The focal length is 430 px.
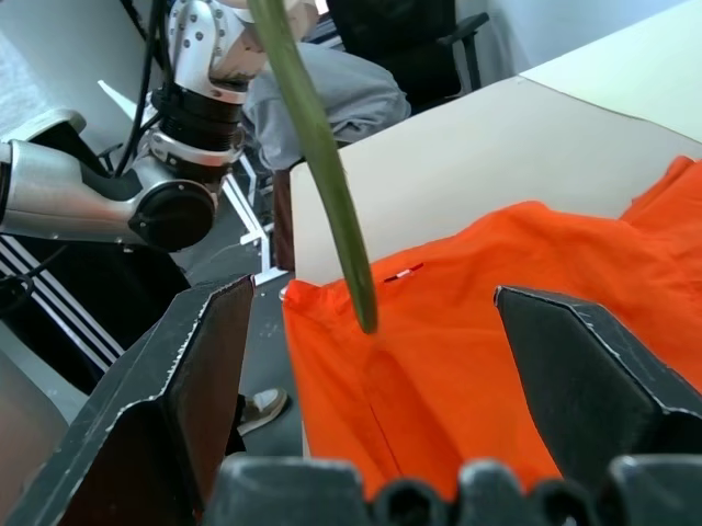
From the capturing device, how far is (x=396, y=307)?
0.339 metres

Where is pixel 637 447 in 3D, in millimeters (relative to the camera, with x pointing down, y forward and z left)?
(26, 60, -41)

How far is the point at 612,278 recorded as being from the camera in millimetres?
266

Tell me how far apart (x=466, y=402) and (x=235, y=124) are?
254mm

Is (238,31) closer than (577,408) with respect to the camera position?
No

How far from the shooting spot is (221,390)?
0.249ft

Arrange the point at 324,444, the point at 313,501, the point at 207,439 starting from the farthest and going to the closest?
the point at 324,444
the point at 207,439
the point at 313,501

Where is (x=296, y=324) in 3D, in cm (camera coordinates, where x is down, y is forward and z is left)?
(5.2, 36.2, 4.0)

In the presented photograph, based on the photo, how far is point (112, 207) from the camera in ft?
1.062

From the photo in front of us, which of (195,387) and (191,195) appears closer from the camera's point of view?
(195,387)

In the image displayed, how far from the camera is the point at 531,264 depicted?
0.313 meters

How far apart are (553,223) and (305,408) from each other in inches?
8.79

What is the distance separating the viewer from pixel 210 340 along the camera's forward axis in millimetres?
71

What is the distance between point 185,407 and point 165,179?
0.304 metres

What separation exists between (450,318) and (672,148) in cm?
28.6

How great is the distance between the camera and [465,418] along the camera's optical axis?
0.242 metres

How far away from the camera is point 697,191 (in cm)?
26.9

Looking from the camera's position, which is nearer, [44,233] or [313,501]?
[313,501]

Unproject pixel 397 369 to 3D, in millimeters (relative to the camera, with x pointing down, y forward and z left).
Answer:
(72, 290, -35)

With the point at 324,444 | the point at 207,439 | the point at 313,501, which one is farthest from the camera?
the point at 324,444

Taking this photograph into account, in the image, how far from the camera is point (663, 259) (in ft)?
0.829

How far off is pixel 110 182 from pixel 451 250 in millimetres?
274

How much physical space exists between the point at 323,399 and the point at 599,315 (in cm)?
24.2
